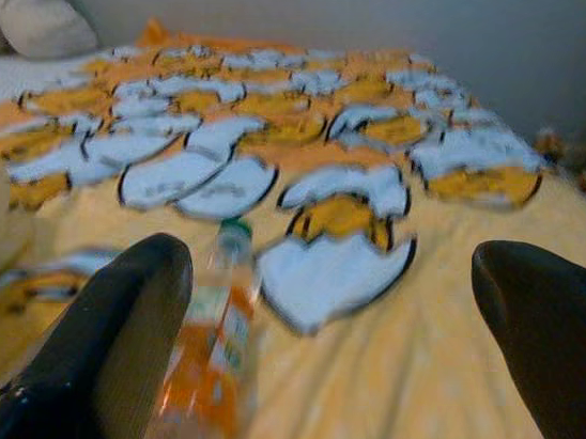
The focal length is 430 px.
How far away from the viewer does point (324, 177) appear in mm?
473

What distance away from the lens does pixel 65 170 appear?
1.697ft

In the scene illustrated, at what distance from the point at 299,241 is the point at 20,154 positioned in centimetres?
42.8

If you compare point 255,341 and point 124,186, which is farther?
point 124,186

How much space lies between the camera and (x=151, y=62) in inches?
40.03

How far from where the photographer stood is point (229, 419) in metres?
0.22

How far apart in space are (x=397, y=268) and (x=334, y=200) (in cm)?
11.3

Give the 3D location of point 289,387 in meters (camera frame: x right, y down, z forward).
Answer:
(-0.002, 0.098, 0.256)

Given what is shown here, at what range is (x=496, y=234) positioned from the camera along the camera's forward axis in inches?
15.08

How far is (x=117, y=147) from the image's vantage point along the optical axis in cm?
57.9

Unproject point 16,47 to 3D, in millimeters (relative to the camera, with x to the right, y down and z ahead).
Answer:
(-698, -435, 1107)

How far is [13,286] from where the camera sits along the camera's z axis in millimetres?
319

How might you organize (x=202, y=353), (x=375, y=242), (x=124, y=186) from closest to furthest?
(x=202, y=353) < (x=375, y=242) < (x=124, y=186)

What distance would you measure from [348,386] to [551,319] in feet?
0.65

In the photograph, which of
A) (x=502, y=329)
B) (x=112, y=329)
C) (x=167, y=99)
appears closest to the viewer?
(x=112, y=329)

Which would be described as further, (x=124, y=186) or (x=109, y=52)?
(x=109, y=52)

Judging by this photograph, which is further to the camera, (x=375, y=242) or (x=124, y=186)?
(x=124, y=186)

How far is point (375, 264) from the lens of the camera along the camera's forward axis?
0.35 meters

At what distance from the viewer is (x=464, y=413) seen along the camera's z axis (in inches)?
9.57

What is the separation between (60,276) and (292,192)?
0.22 meters

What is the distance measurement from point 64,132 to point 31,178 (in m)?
0.16

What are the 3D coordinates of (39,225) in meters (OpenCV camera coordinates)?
(-0.233, 0.006, 0.403)

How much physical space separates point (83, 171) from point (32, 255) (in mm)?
184
